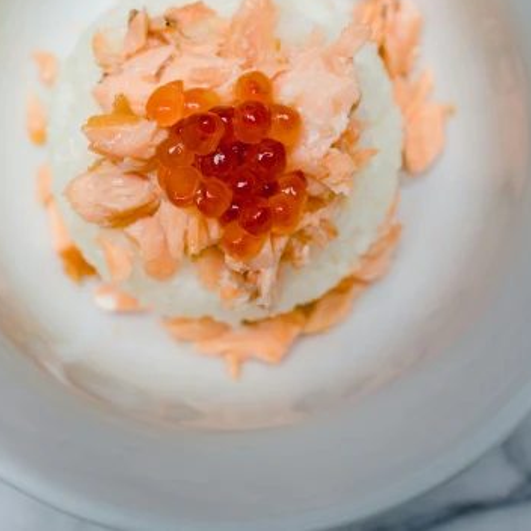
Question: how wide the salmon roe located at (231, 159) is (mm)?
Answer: approx. 25 mm

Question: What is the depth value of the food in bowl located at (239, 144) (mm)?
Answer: approx. 205 mm

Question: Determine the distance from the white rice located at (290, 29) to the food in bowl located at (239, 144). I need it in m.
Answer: approx. 0.037 m

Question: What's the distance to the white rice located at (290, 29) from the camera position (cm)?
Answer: approx. 23.4 cm

